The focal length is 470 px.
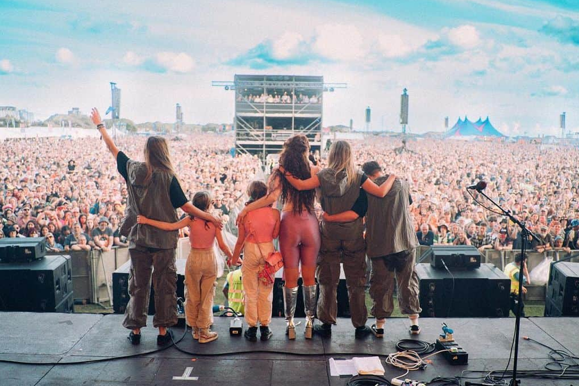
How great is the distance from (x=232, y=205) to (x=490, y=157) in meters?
5.47

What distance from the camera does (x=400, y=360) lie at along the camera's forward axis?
8.99 feet

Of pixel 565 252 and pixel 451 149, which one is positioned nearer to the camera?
pixel 565 252

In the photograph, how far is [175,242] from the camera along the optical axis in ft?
9.64

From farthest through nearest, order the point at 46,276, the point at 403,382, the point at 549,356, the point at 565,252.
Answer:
the point at 565,252
the point at 46,276
the point at 549,356
the point at 403,382

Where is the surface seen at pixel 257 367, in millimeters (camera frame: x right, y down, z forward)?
(-182, 984, 2637)

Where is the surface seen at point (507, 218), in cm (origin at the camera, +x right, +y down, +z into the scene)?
(274, 32, 588)

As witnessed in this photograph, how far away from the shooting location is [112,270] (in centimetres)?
502

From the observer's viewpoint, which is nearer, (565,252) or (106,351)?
(106,351)

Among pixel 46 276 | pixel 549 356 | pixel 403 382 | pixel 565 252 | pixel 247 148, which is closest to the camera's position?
pixel 403 382

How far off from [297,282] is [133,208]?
1141 millimetres

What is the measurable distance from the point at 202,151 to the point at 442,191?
437 centimetres

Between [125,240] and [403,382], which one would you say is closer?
[403,382]

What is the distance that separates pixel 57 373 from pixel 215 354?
33.8 inches

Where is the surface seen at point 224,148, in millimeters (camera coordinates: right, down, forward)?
(-1164, -795, 8343)

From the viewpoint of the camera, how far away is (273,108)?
7.76 meters

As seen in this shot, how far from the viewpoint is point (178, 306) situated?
134 inches

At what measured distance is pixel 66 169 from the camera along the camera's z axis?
8181mm

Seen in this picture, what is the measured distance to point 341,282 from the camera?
3.73 metres

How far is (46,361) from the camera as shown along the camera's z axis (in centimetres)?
270

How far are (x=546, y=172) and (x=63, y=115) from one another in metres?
8.42

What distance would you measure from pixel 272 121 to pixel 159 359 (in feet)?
18.2

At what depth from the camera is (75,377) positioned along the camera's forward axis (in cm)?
252
